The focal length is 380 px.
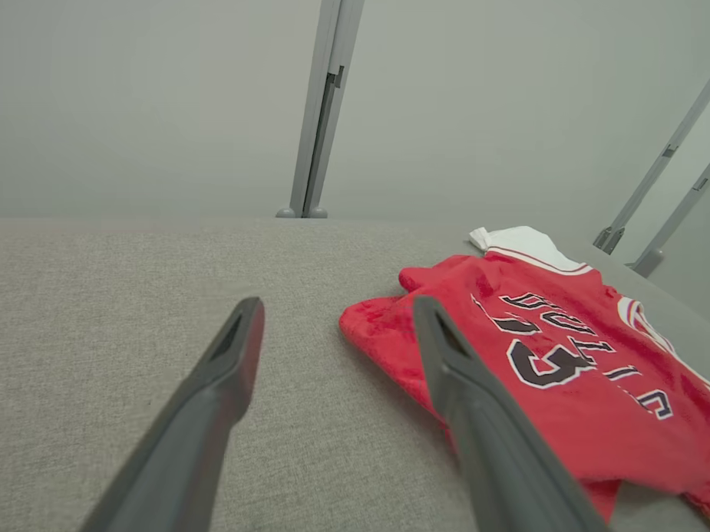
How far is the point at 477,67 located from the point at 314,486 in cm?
78.0

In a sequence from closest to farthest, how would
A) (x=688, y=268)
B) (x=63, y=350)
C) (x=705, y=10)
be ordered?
(x=63, y=350), (x=705, y=10), (x=688, y=268)

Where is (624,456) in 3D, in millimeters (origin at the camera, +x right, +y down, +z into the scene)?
(159, 113, 216)

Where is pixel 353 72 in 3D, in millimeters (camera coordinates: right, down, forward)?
(-3, -335, 658)

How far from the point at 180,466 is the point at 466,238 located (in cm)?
50.3

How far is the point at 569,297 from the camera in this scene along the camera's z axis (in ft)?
1.288

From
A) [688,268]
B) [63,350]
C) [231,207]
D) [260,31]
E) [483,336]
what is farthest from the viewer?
[688,268]

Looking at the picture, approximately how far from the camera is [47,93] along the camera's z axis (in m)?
0.496

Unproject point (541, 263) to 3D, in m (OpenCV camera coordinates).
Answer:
(0.222, -0.003, 0.453)

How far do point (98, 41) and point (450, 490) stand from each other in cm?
64.7

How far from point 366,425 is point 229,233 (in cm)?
25.0

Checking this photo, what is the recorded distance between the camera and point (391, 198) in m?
0.846

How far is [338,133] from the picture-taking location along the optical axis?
713 millimetres

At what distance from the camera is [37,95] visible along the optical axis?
1.611 ft

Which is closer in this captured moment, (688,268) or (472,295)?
(472,295)

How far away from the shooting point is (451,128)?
2.609 feet

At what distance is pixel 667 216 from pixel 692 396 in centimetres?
104.4

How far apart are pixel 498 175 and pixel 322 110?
472mm

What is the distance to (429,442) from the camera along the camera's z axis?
9.16 inches

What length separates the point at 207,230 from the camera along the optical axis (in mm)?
387

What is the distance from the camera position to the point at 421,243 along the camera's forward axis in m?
0.470

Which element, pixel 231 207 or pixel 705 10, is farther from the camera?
pixel 705 10
